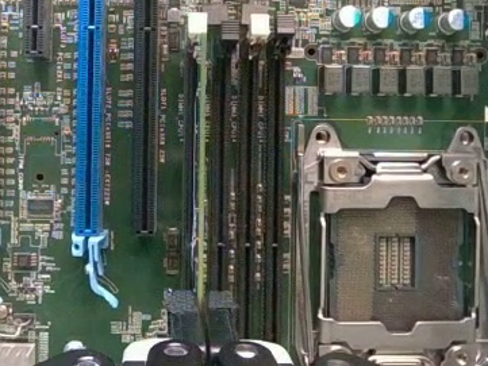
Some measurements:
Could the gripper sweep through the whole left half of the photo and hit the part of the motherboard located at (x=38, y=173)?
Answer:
yes
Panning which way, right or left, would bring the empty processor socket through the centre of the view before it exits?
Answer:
right
